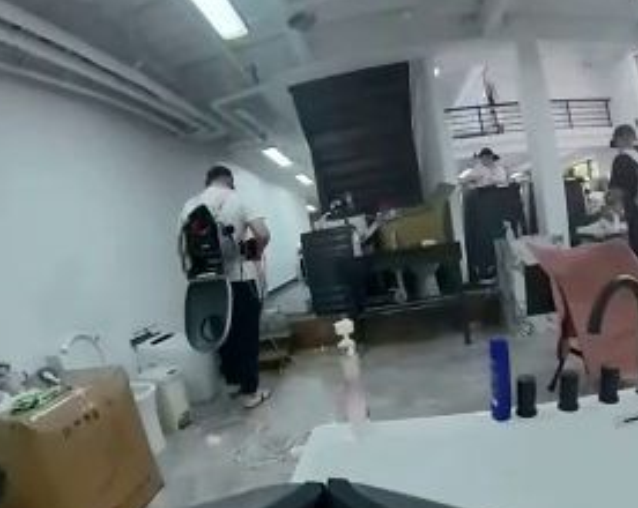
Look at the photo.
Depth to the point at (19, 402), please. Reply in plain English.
The point at (19, 402) lies at roughly 41.4 in from the camera.
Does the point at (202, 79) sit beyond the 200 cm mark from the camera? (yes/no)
yes
